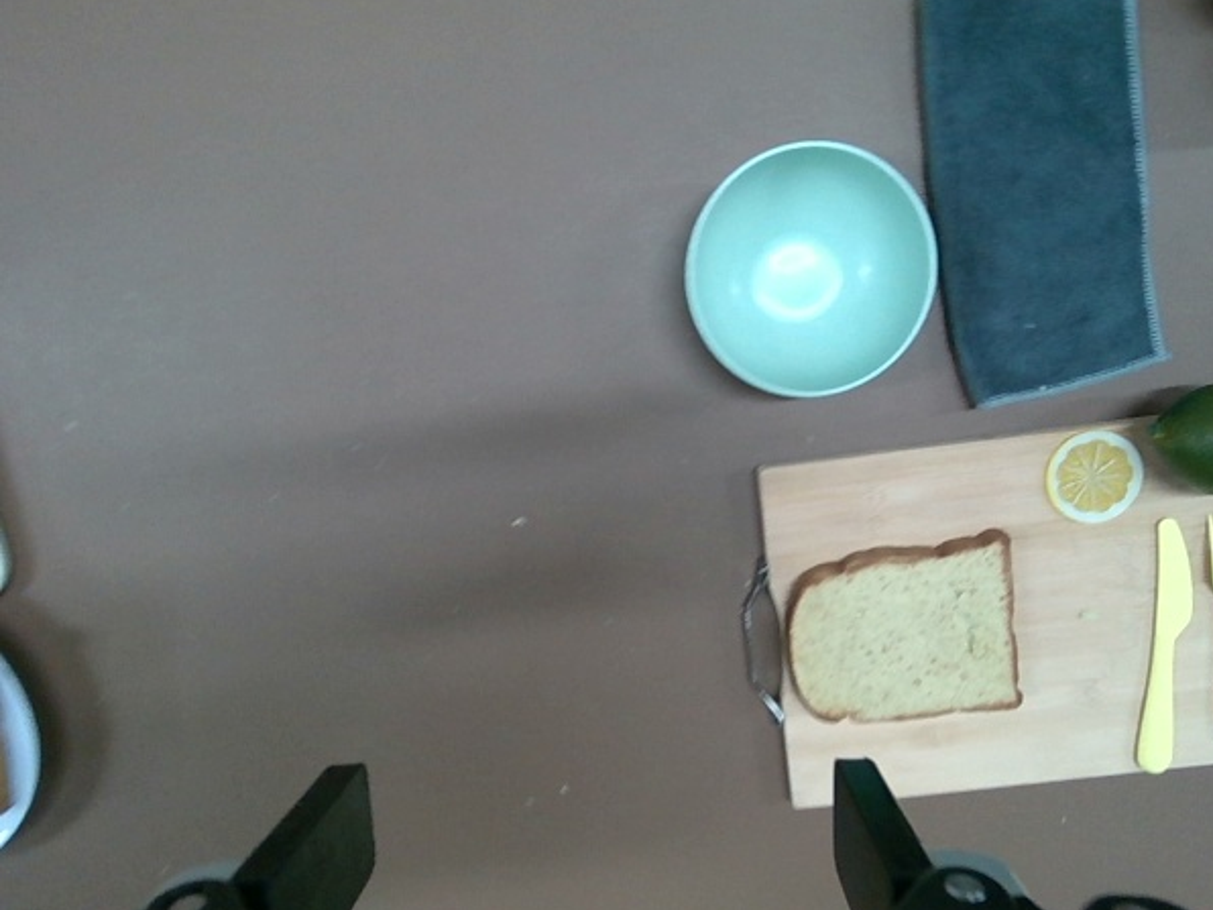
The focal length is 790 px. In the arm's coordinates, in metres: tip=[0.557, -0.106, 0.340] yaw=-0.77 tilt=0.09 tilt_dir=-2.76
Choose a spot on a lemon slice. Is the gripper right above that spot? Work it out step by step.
Lemon slice: pixel (1095, 467)
Where the gripper would land: (652, 473)
Error right in the image: about 0.274 m
Error up in the image: about 0.004 m
Image right, in the arm's axes = (cos(yaw), sin(yaw)) = (cos(-0.77), sin(-0.77)) = (0.718, -0.696)
Image up, in the arm's axes = (-sin(yaw), cos(yaw)) = (0.696, 0.718)
Move = error right * image right + error up * image up = 0.274 * (0.718, -0.696) + 0.004 * (0.696, 0.718) = (0.200, -0.188) m
Target = tip + move = (0.557, -0.106) + (0.200, -0.188) = (0.757, -0.294) m
Length of the move = sqrt(0.200^2 + (-0.188)^2) = 0.274 m
Lined up (within 0.02 m)? 0.274 >= 0.02, so no
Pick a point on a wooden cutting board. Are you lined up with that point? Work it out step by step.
Wooden cutting board: pixel (1083, 579)
Where the gripper would land: (652, 473)
Error right in the image: about 0.274 m
Error up in the image: about -0.070 m
Image right, in the arm's axes = (cos(yaw), sin(yaw)) = (cos(-0.77), sin(-0.77)) = (0.718, -0.696)
Image up, in the arm's axes = (-sin(yaw), cos(yaw)) = (0.696, 0.718)
Move = error right * image right + error up * image up = 0.274 * (0.718, -0.696) + (-0.070) * (0.696, 0.718) = (0.148, -0.241) m
Target = tip + move = (0.557, -0.106) + (0.148, -0.241) = (0.705, -0.347) m
Length of the move = sqrt(0.148^2 + (-0.241)^2) = 0.283 m
Lined up (within 0.02 m)? 0.283 >= 0.02, so no
